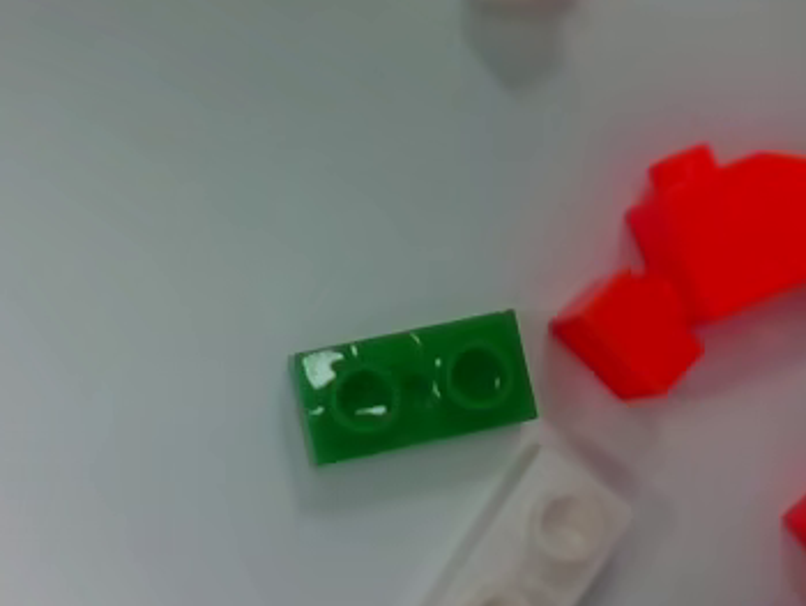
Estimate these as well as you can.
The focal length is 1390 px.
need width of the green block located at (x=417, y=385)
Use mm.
approx. 15 millimetres
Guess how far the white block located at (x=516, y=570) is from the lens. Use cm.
approx. 18.5 centimetres
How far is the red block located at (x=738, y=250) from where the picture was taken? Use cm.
approx. 19.0 centimetres
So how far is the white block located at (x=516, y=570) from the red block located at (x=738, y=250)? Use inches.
approx. 2.1 inches
